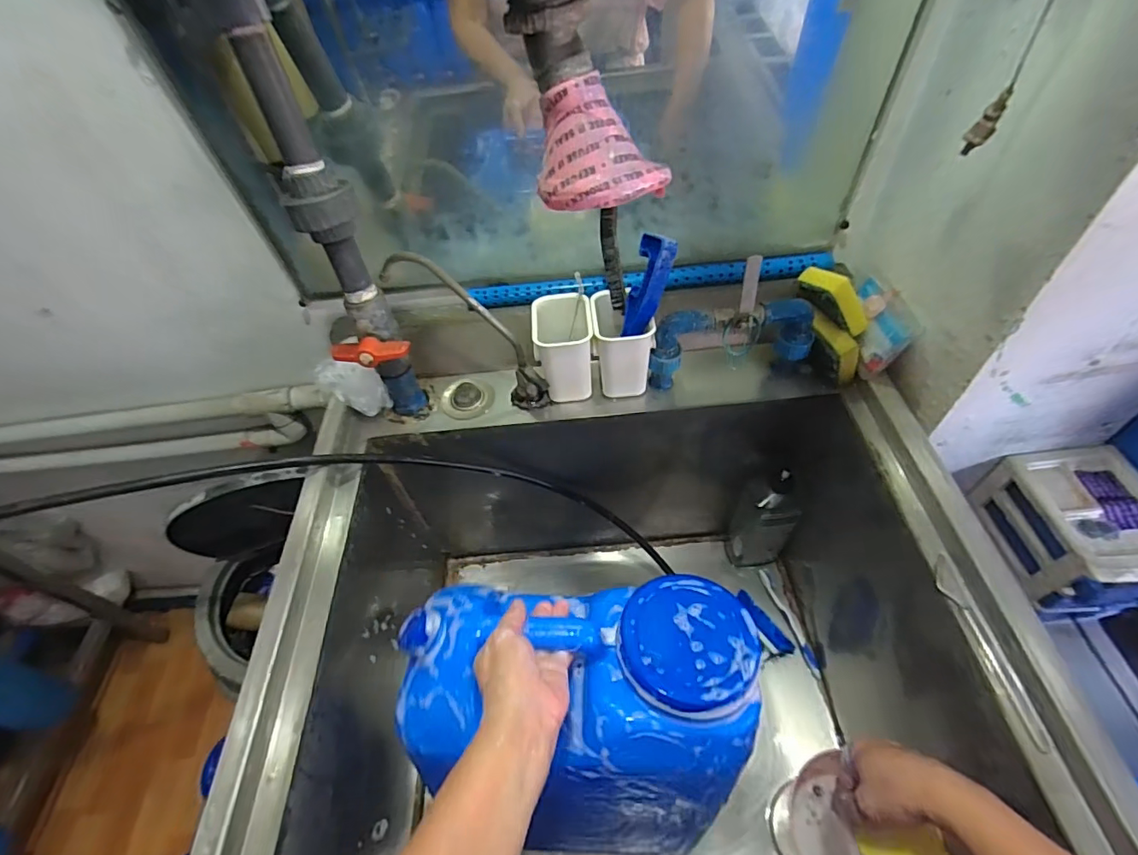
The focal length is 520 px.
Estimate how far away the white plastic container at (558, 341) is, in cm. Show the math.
Endpoints: (559, 294), (568, 403)
Physical span ≈ 13.8 cm
Span in pixels = √((568 − 559)² + (403 − 294)²) = 109 px
Depth = focal length × physical span / span in pixels = 520 × 13.8 / 109 = 65.8 cm
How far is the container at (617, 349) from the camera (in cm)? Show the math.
Endpoints: (606, 290), (617, 398)
Physical span ≈ 13.9 cm
Span in pixels = √((617 − 606)² + (398 − 290)²) = 109 px
Depth = focal length × physical span / span in pixels = 520 × 13.9 / 109 = 66.3 cm
